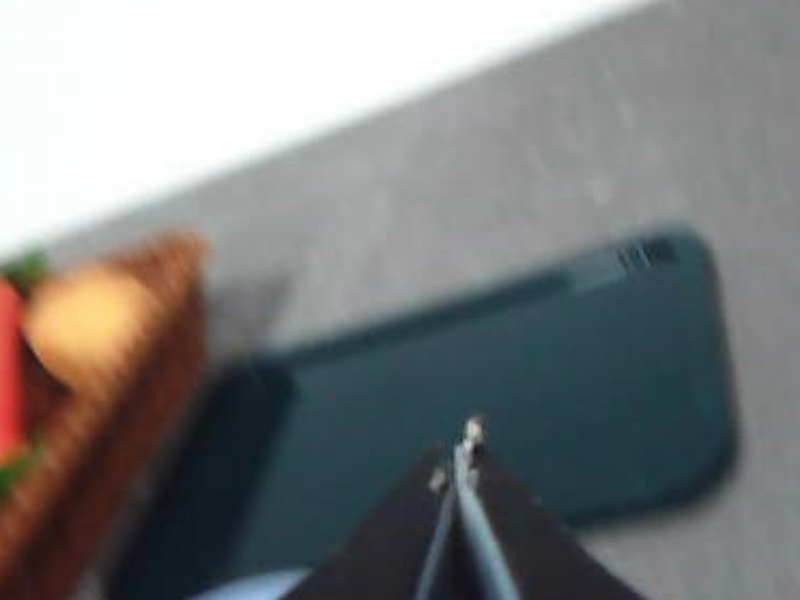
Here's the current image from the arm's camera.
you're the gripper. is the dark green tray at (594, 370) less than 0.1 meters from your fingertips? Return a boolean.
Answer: False
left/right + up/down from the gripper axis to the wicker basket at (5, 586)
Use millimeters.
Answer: The in-plane displacement from the gripper axis to the wicker basket at (5, 586) amounts to 173 millimeters to the left and 173 millimeters down.
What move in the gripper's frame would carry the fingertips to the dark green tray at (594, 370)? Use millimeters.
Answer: It's 56 millimeters to the right, 103 millimeters down and 247 millimeters forward in the gripper's frame.
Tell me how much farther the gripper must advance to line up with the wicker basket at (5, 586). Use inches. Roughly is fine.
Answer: About 8 inches, forward only.
